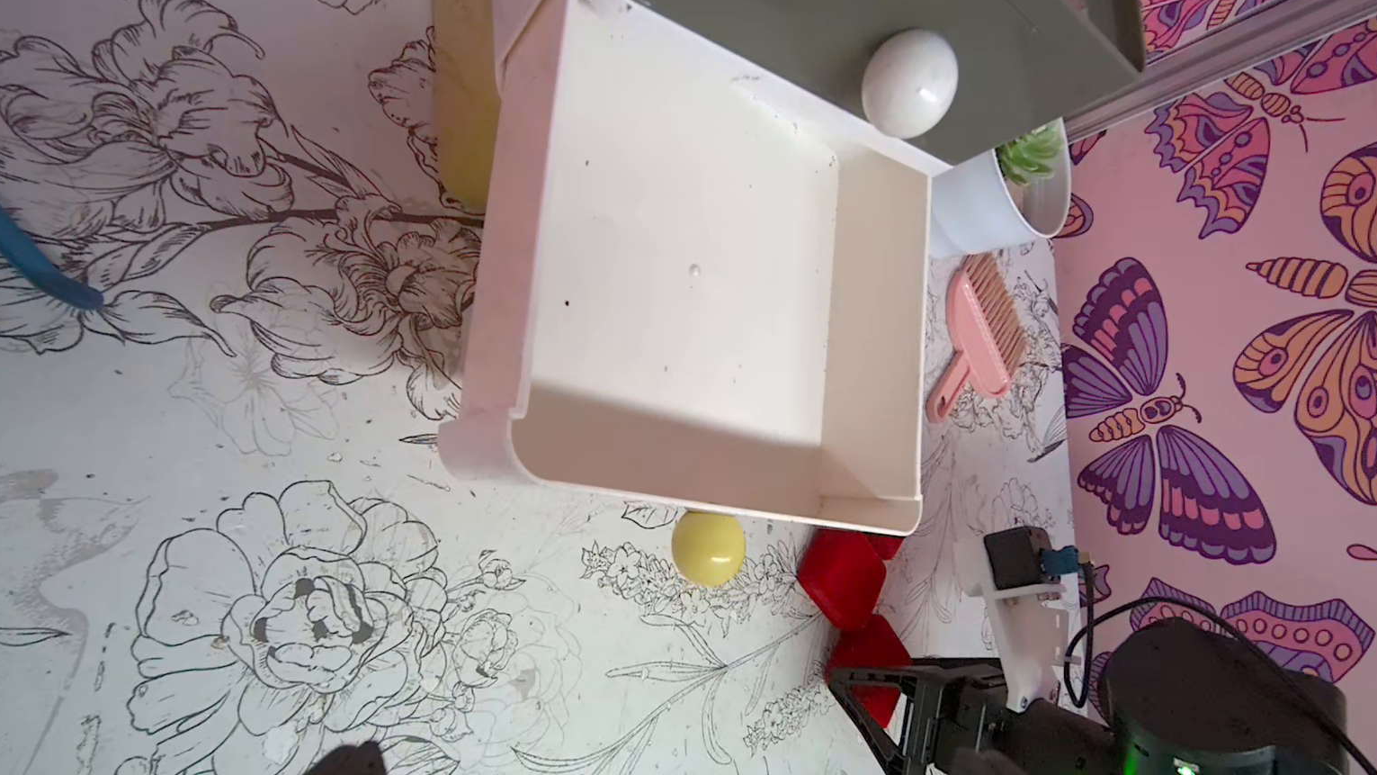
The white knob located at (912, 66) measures 28 mm across.
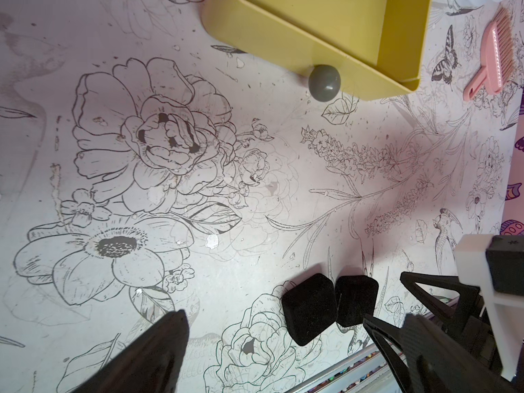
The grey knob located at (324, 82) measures 27 mm across.
